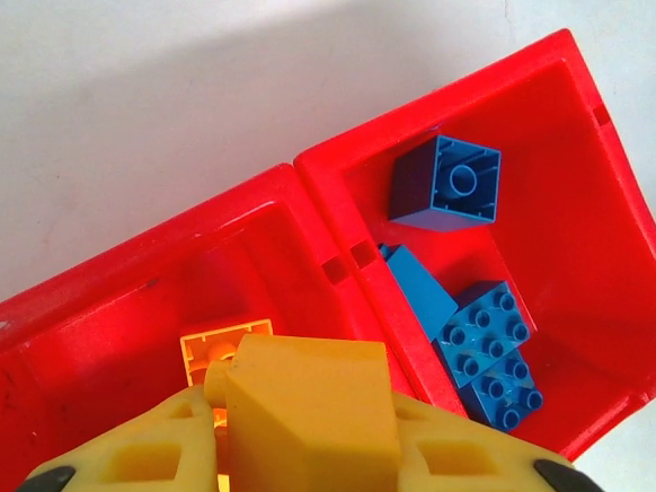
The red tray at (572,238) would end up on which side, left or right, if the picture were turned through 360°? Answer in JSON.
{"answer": "right"}
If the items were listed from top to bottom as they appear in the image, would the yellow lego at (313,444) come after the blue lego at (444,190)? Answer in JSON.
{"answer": "yes"}
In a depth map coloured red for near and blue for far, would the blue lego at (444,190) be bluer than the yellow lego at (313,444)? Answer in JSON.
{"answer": "yes"}
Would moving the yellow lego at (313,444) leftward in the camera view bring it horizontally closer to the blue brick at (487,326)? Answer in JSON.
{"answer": "no"}
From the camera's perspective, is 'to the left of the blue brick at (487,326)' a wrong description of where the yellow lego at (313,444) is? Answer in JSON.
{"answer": "no"}
